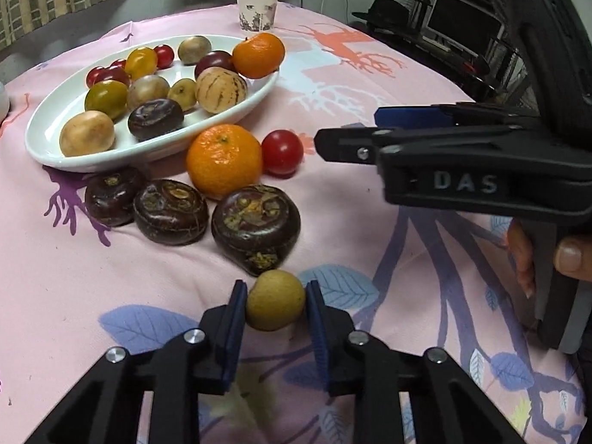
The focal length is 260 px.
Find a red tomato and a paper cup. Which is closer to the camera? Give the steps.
Red tomato: at (283, 148), depth ≈ 15.9 cm
Paper cup: at (257, 2), depth ≈ 29.8 cm
Comparison: 15.9 < 29.8
Closer: red tomato
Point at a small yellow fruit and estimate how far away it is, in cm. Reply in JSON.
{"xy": [276, 299], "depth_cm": 10.7}
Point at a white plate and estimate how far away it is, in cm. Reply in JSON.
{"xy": [64, 103], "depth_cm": 20.0}
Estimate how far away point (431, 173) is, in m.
0.072
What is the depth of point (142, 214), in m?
0.119
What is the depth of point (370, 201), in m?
0.170
